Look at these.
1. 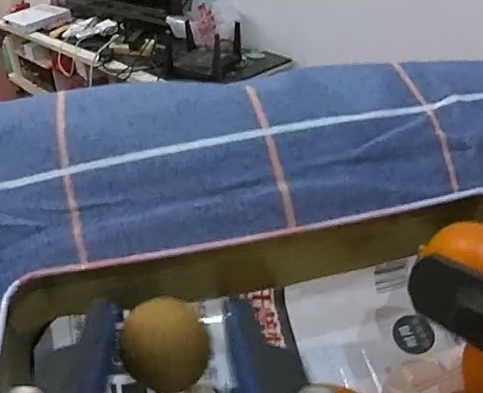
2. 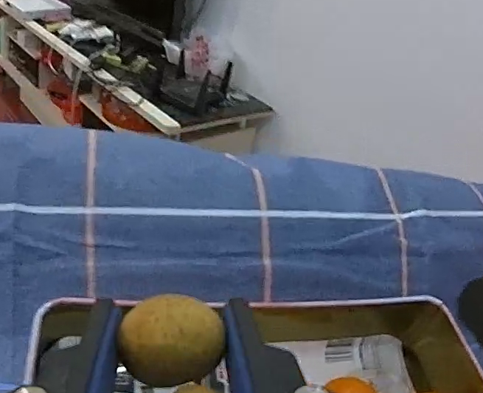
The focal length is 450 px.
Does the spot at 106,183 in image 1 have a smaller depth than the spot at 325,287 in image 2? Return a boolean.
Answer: True
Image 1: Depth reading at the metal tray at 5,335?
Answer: ~12.0 centimeters
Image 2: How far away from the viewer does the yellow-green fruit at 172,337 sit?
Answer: ~9.9 centimeters
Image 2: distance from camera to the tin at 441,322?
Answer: ~21.3 centimeters
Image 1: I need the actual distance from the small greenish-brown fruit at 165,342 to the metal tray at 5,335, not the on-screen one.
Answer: ~5.8 centimeters
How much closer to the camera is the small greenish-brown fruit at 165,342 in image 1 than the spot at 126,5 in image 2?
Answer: 141.7 centimeters
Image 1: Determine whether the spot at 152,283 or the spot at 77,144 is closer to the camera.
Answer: The spot at 152,283
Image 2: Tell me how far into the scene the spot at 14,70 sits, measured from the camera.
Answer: ~195.6 centimeters
